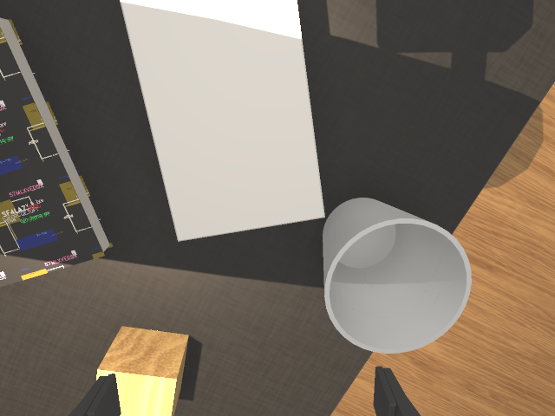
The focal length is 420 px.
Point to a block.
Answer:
[146,370]

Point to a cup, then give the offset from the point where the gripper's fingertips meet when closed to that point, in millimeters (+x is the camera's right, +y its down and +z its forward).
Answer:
[391, 276], offset (98, -4, 189)

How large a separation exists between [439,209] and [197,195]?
0.677 ft

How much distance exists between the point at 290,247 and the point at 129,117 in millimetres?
158

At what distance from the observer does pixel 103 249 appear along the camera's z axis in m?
0.320

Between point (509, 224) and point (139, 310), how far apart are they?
115.2 centimetres

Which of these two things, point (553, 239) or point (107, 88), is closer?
point (107, 88)

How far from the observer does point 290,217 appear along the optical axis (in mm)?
236

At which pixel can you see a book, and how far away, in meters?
[9,163], 0.293 meters

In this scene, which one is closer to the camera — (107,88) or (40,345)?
(107,88)

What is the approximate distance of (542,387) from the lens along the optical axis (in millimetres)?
1363

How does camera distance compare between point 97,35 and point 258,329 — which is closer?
point 97,35

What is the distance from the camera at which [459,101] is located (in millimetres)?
314

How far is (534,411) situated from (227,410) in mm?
1446

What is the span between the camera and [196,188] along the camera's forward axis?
22.9 centimetres

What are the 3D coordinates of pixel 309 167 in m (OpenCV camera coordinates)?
(0.017, -0.022, 0.229)

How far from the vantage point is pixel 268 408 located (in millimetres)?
385

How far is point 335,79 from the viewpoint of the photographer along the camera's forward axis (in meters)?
0.305

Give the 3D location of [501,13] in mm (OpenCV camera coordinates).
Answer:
(162, -140, 298)

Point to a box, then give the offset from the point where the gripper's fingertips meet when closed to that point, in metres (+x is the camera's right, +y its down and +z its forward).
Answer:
(227, 112), offset (-0.016, -0.108, 0.085)

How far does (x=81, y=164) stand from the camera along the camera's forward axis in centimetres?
31.5
